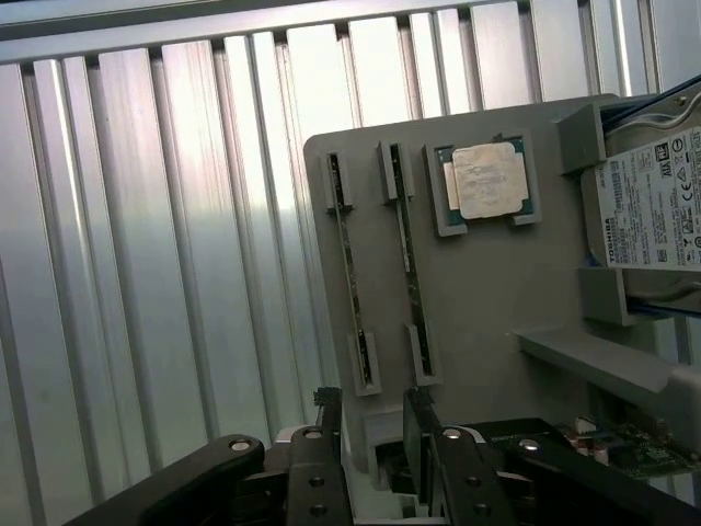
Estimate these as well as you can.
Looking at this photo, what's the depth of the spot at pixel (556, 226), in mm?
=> 273
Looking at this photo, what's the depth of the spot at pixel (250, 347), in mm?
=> 277
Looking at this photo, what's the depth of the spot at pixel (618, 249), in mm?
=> 240
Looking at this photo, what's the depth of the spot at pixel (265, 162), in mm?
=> 276
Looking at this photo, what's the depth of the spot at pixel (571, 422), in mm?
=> 275
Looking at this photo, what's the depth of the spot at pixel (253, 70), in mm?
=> 275
